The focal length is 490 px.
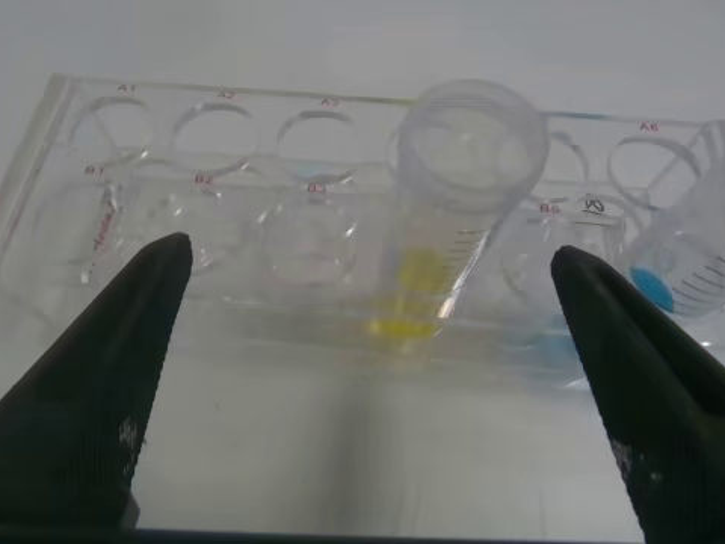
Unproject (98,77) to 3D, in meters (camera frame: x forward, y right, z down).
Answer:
(0.270, -0.150, -0.111)

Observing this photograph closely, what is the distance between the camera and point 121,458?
0.258 ft

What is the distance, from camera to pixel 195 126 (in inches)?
9.94

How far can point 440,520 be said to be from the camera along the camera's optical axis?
0.181 m

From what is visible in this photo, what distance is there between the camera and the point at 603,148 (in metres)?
0.260

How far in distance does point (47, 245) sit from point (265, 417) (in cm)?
13.5

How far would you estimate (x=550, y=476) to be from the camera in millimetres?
190

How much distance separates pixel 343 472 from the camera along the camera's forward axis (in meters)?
0.186

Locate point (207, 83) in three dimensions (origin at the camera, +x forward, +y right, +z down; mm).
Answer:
(271, -87, -106)

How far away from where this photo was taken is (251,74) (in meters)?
0.275

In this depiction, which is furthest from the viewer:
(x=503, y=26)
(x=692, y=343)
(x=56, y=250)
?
(x=503, y=26)

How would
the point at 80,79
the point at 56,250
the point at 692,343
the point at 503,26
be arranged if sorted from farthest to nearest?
the point at 503,26 > the point at 80,79 > the point at 56,250 > the point at 692,343

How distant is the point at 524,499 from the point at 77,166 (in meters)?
0.255

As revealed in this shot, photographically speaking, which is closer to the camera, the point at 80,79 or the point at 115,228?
the point at 115,228

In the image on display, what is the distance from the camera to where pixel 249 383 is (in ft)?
0.653

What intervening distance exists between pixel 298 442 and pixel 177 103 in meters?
0.188

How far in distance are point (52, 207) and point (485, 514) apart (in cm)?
23.8

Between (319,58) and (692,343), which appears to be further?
(319,58)

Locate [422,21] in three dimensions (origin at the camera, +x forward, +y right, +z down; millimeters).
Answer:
(299, 36, -151)

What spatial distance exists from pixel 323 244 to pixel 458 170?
0.352 feet

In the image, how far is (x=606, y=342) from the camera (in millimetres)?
97

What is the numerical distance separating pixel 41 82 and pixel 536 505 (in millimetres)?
326
